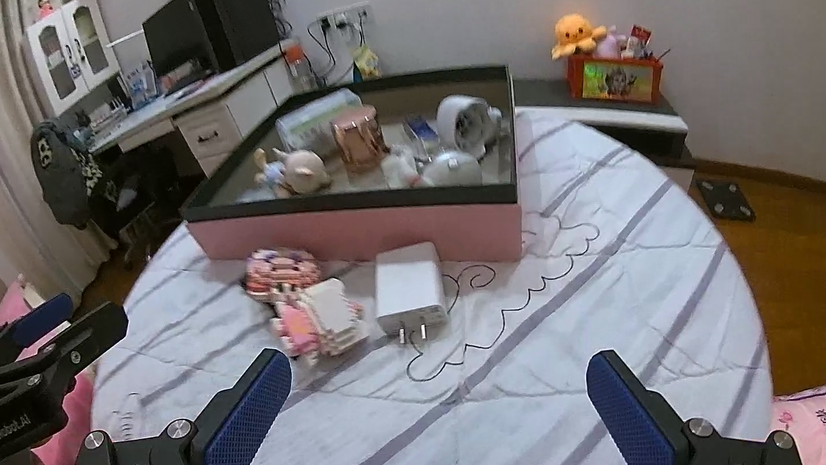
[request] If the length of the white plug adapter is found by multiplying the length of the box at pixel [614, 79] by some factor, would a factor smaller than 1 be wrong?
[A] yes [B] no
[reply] [B] no
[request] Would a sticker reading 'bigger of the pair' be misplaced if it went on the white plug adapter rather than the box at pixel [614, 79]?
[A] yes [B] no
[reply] [A] yes
